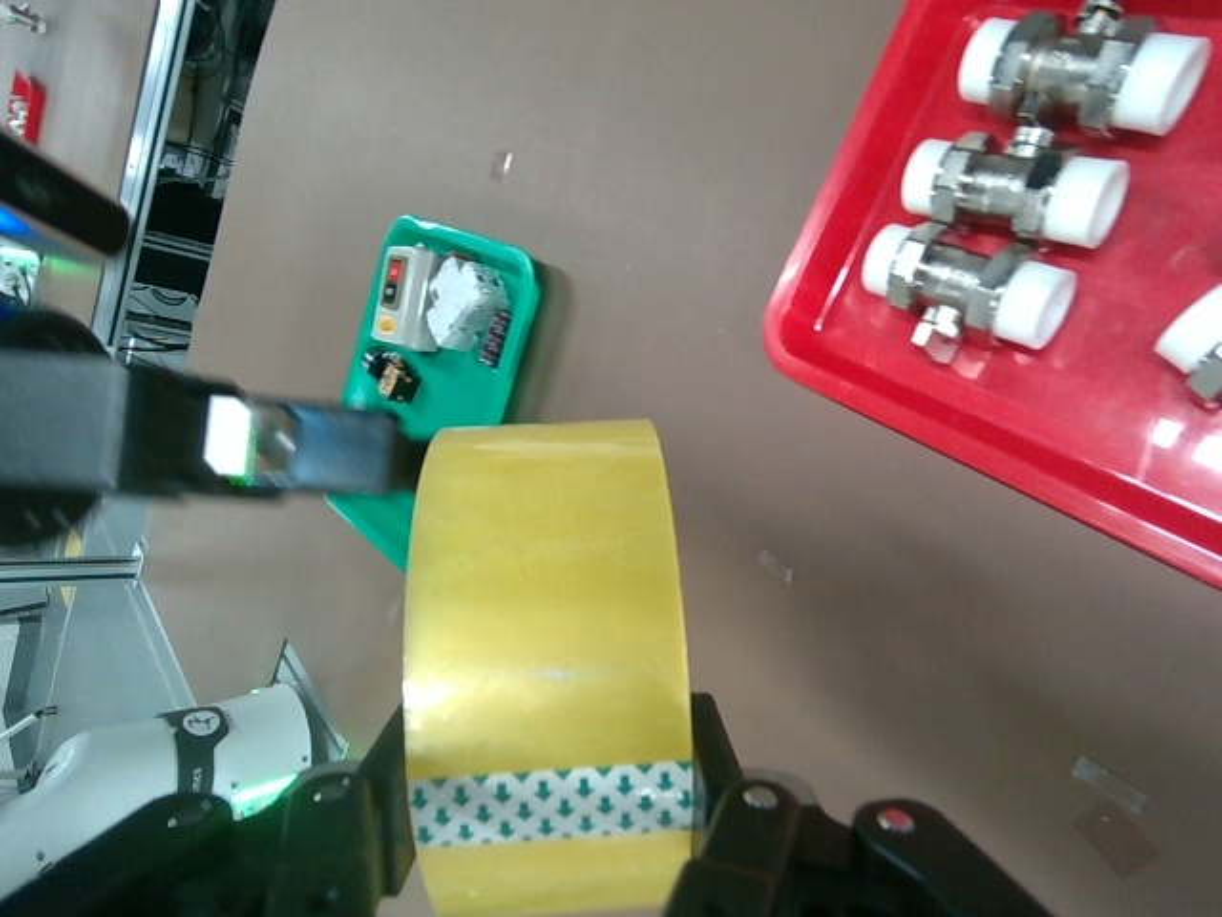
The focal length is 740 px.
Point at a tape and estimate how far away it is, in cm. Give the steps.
Position in the image: (545, 650)
Endpoints: (404, 676), (687, 661)
Span in the image = sqrt((687 - 404)^2 + (676 - 661)^2) = 283 px
True span ≈ 5.0 cm
Distance = focal length * true span / span in the image = 740 * 5.0 / 283 = 13.1 cm
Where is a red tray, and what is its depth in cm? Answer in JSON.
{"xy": [1089, 425], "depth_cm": 38.0}
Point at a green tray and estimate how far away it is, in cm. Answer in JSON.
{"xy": [464, 392], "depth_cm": 72.8}
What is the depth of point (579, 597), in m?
0.13
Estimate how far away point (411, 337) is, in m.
0.73
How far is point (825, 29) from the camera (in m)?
0.50
